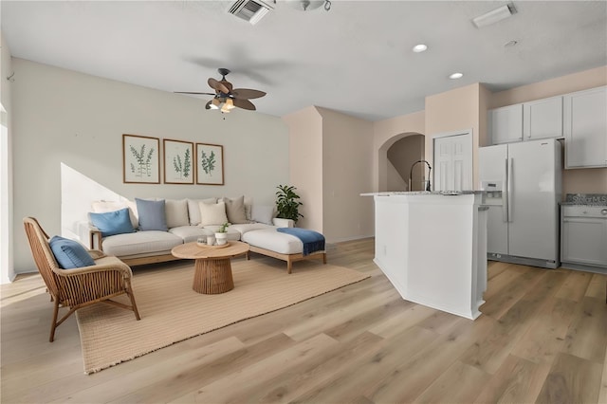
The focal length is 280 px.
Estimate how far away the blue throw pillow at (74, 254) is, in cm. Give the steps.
Edges: (49, 240), (94, 264)
Real span: about 39.9 cm
Apparent span = sqrt((94 - 49)^2 + (264 - 240)^2) = 51 px
Distance = focal length * real span / apparent span = 280 * 39.9 / 51 = 219.1 cm
